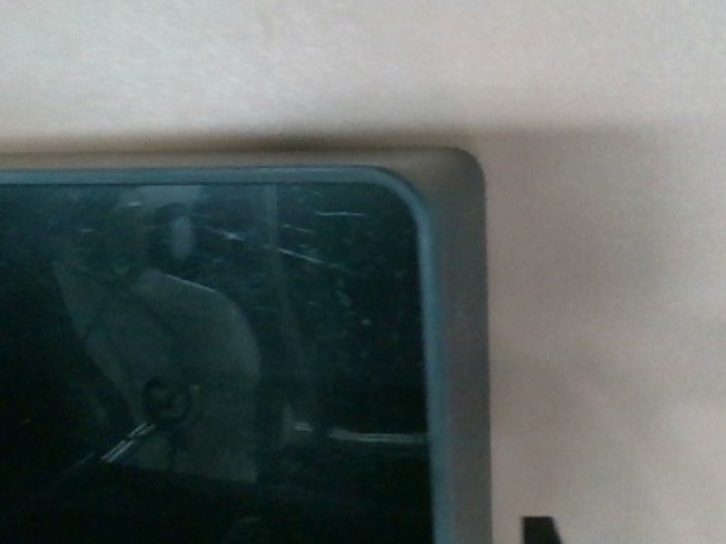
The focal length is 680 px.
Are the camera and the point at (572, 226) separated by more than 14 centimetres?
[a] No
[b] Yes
b
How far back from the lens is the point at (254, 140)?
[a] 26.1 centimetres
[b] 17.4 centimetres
a
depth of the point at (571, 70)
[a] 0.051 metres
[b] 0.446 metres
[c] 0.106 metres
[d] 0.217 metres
d
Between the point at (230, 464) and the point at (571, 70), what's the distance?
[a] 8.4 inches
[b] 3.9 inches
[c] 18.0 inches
a
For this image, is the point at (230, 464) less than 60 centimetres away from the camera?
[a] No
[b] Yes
b
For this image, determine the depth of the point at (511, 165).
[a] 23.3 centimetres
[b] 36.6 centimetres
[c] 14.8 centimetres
a
